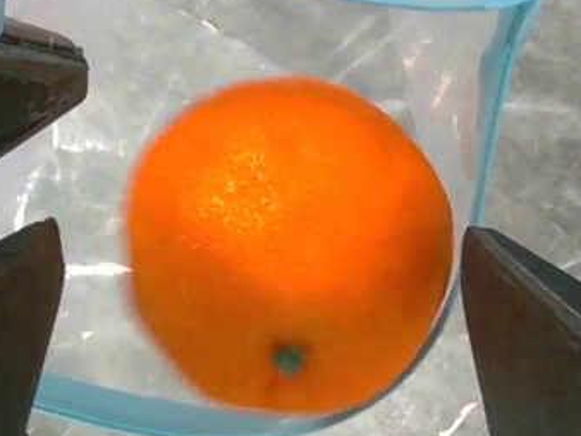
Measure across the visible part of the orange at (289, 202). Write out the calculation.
Real size ≈ 6.8 cm
Endpoints: (289, 78), (289, 412)
Apparent size = 412 − 78 = 334 px
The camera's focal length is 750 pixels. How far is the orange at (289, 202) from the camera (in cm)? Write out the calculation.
Distance = focal length × real size / apparent size = 750 × 6.8 / 334 = 15.3 cm
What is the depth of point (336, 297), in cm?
14.2
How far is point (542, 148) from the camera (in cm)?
31.5
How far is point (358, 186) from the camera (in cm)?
14.5
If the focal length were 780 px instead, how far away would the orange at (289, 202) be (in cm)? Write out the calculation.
Distance = focal length × real size / apparent size = 780 × 6.8 / 334 = 15.9 cm
